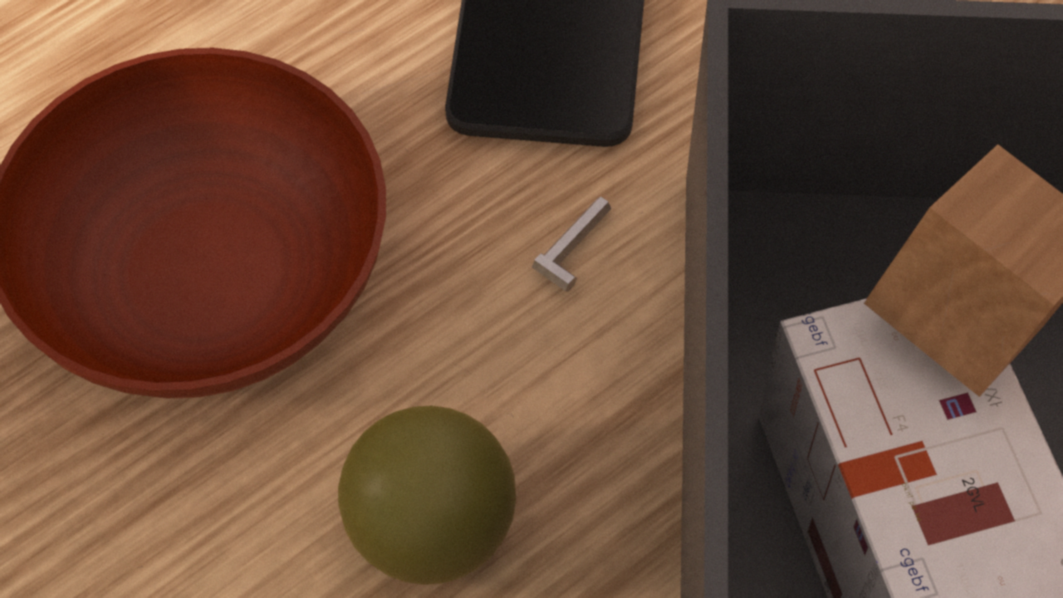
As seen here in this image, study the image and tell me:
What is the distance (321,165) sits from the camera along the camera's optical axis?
2.375ft

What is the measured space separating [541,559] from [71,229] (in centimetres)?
22.8

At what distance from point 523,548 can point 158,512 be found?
13.6 cm

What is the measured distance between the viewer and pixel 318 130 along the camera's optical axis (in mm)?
721

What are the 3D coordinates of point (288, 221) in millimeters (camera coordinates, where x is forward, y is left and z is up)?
(728, 97, 31)

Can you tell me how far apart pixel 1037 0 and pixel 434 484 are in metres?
0.360

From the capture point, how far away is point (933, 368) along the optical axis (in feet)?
1.999

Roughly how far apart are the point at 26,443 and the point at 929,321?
33.8 cm

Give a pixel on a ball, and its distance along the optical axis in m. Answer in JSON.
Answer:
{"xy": [427, 494], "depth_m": 0.610}

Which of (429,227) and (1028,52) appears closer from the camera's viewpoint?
(1028,52)

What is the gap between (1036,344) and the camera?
2.296 ft

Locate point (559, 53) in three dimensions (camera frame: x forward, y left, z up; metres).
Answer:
(0.763, -0.012, 0.103)

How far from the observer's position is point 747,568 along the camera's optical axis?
0.657 m

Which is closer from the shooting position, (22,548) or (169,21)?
(22,548)

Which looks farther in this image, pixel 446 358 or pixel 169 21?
pixel 169 21

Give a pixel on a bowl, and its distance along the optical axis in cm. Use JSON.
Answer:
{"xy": [188, 222], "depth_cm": 72.9}

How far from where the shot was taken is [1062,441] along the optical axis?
2.231ft

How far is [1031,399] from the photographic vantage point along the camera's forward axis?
2.259 feet

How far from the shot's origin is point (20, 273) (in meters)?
0.690
